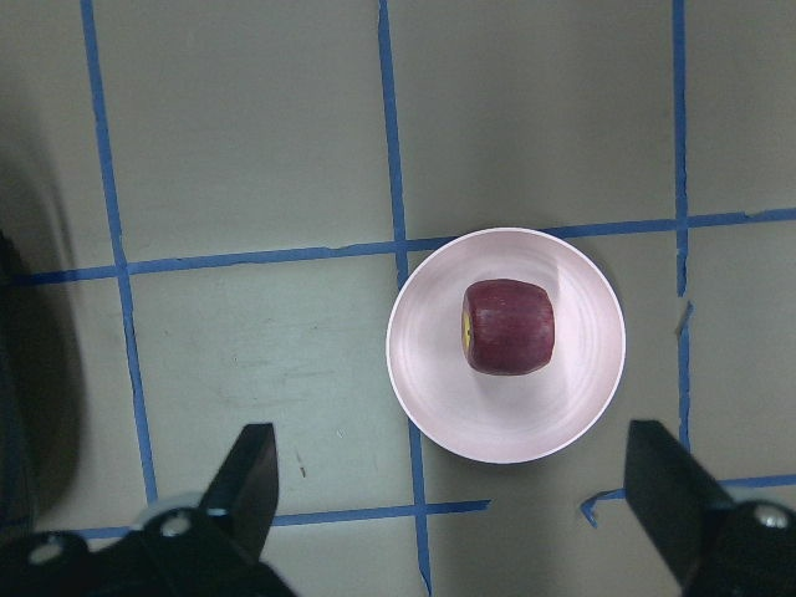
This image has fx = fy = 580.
The straight-line distance between the apple located at (506, 314) and the plate located at (485, 417) is 12.3 centimeters.
The nearer to the camera, of the apple and the plate, is the apple.
The plate is approximately 19.5 centimeters in width.
